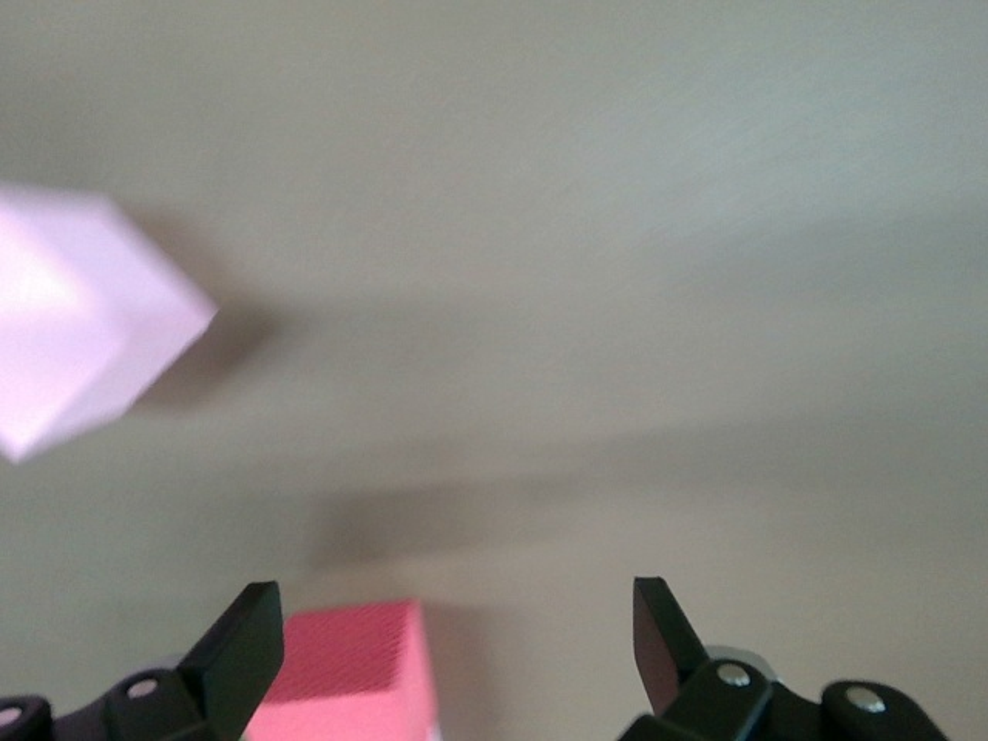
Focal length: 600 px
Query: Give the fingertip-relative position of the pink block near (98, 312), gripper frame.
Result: 11.5 cm left, 7.6 cm up, 3.3 cm forward
